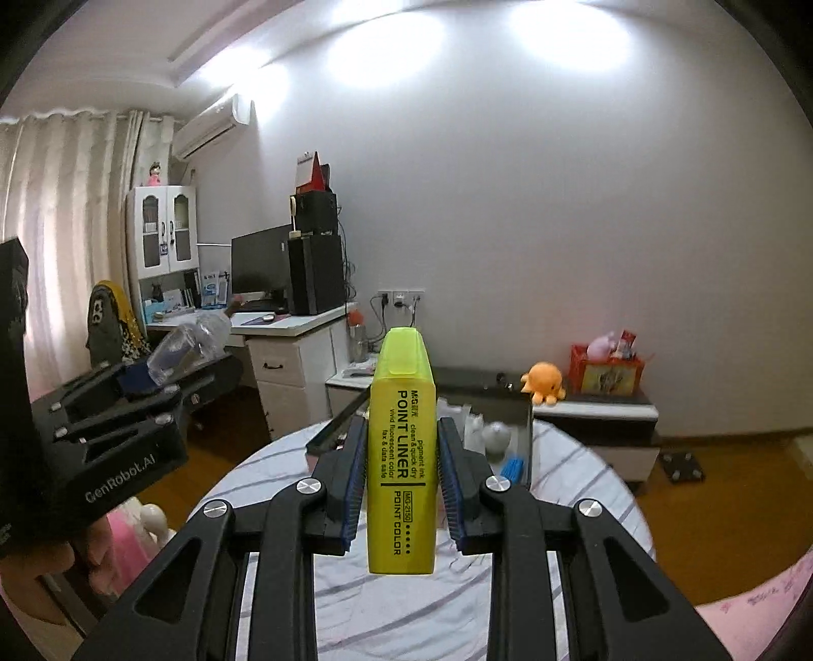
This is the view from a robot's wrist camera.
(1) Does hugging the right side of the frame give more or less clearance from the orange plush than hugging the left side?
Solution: Less
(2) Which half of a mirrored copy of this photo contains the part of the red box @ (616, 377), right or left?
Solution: Left
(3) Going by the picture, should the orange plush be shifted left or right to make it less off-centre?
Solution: Left
